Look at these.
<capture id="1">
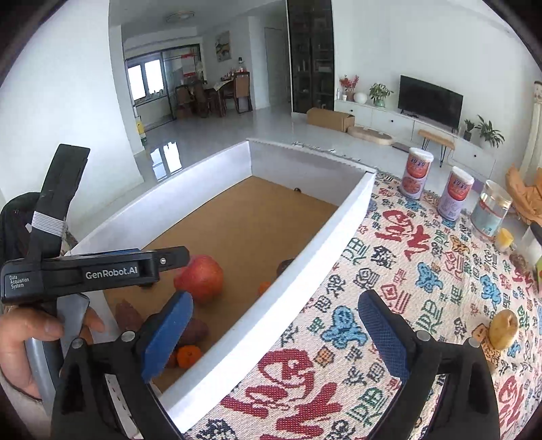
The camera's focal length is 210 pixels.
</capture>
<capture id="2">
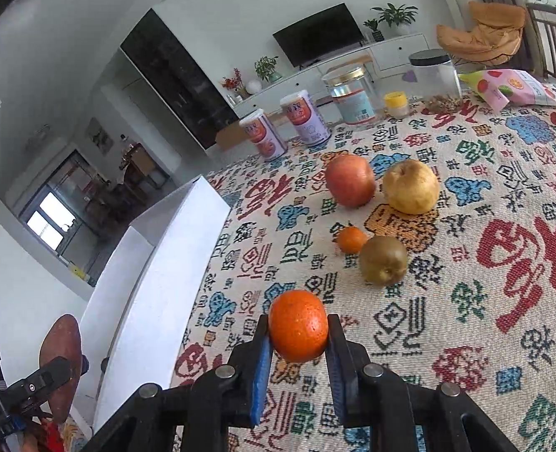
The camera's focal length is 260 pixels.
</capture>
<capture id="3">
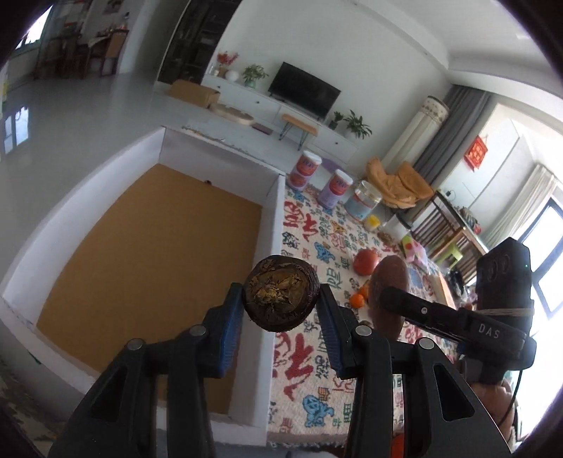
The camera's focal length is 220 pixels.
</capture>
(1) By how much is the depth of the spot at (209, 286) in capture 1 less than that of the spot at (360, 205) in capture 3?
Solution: 0.437 m
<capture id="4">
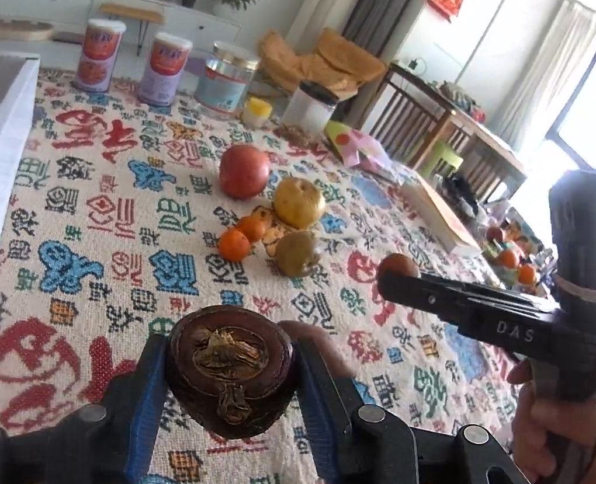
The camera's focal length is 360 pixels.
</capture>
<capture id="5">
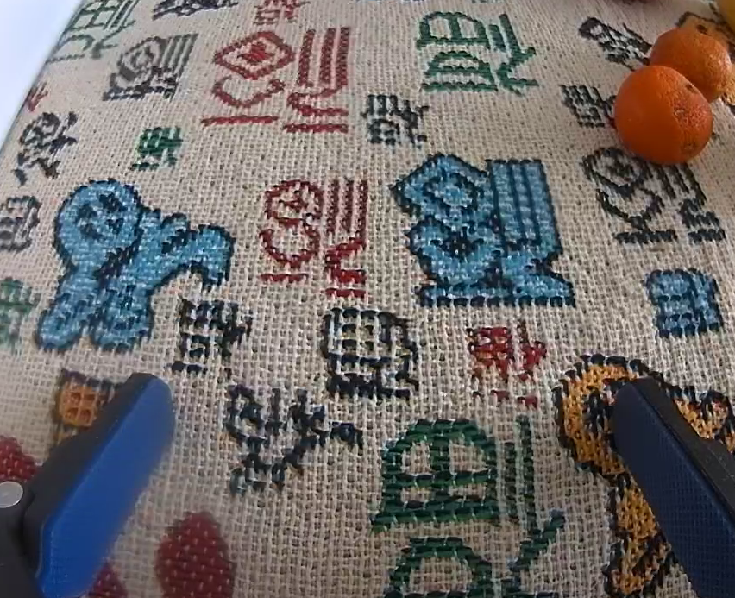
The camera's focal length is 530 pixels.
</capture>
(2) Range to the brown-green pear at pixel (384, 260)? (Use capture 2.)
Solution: 0.209 m
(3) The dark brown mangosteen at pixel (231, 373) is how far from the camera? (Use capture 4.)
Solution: 0.101 m
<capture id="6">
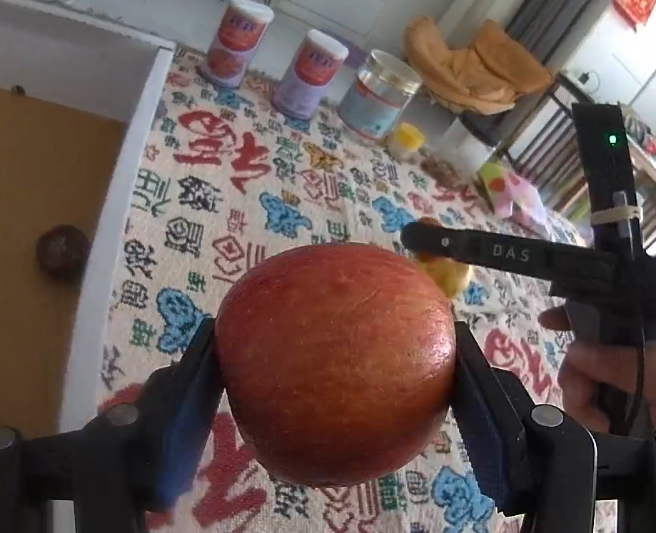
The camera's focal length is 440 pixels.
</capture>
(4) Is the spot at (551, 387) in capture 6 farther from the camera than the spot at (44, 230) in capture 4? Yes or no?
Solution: yes
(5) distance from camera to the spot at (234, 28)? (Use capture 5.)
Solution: 0.191 m
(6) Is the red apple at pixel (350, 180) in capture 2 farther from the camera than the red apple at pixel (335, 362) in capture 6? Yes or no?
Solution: yes
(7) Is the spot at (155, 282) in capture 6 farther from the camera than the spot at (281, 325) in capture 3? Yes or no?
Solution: yes
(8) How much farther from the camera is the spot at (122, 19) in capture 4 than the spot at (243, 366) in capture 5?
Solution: 1.948 m
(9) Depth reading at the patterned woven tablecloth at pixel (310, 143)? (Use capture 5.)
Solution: 0.157 m
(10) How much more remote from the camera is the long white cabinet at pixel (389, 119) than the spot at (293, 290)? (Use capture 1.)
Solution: 1.940 m
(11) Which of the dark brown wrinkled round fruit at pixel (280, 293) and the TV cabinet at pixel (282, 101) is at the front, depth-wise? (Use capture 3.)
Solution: the dark brown wrinkled round fruit
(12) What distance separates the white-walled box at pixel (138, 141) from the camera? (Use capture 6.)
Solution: 0.276 m
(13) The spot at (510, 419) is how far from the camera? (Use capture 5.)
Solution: 0.114 m
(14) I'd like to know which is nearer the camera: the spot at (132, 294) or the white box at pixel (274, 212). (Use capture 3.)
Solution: the spot at (132, 294)
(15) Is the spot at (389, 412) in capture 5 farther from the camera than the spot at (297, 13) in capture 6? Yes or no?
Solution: no
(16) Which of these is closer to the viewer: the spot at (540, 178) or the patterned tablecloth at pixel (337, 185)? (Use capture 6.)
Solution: the patterned tablecloth at pixel (337, 185)
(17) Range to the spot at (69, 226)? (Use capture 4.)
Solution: 0.291 m
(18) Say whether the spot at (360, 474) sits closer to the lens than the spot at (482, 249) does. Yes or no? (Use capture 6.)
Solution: yes
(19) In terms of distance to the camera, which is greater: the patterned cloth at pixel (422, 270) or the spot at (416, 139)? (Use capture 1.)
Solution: the spot at (416, 139)
